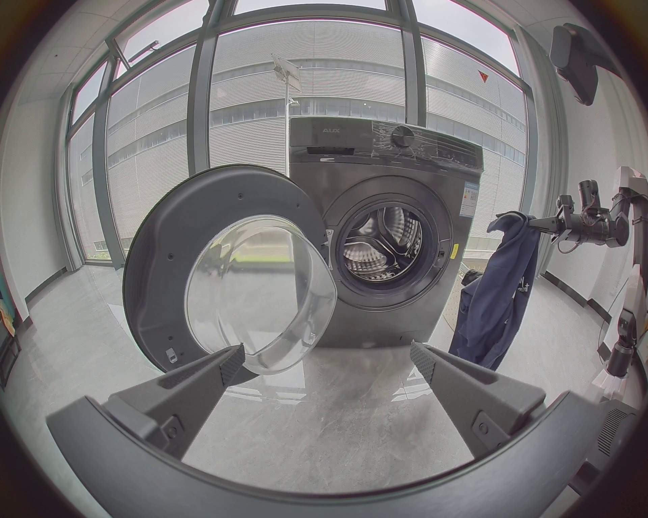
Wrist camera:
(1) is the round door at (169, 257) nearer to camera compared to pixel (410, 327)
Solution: Yes.
